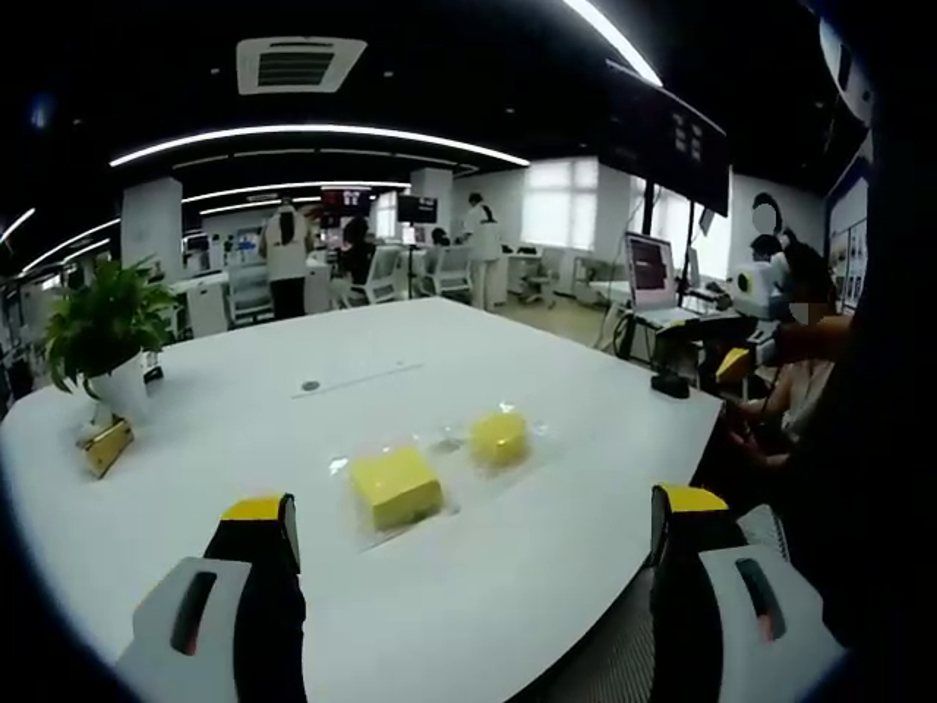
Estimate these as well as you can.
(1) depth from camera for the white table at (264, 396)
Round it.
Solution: 50 centimeters
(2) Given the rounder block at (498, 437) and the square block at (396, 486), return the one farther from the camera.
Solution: the rounder block
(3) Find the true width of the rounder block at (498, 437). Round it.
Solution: 8 centimeters
